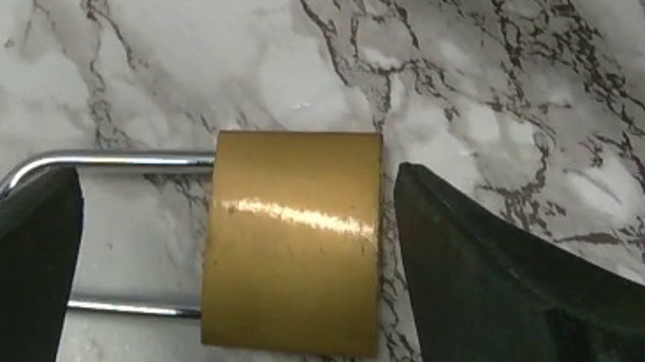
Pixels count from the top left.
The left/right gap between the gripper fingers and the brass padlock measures 0.013 meters right.
